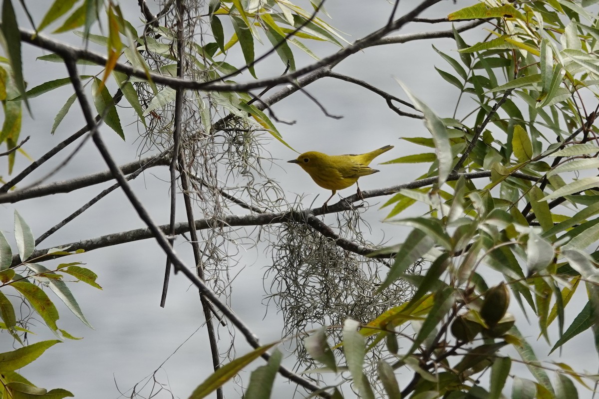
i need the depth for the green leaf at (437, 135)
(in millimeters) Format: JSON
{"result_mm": 948}

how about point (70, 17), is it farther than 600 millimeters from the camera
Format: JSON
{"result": true}

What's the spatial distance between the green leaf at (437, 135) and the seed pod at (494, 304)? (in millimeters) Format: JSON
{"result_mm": 185}

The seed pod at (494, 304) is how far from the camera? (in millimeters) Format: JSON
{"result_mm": 957}

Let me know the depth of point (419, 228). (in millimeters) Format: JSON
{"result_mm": 940}

